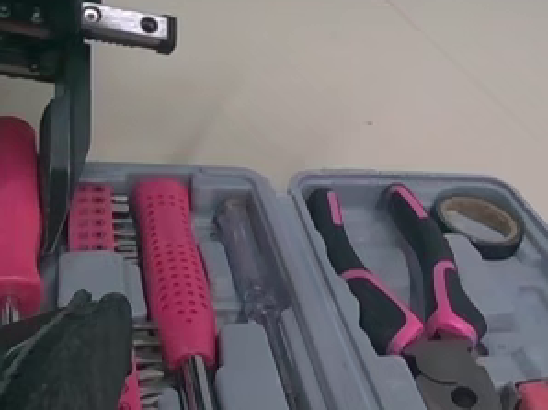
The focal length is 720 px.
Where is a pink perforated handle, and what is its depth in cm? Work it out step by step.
Position in the image: (177, 293)
Endpoints: (145, 281), (203, 269)
Size in the image = sqrt((203 - 145)^2 + (281 - 269)^2) = 59 px
True size ≈ 2.1 cm
Depth = focal length * true size / size in the image = 720 * 2.1 / 59 = 25.6 cm
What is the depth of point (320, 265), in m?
0.28
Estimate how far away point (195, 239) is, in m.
0.28
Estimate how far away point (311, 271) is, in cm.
27.7
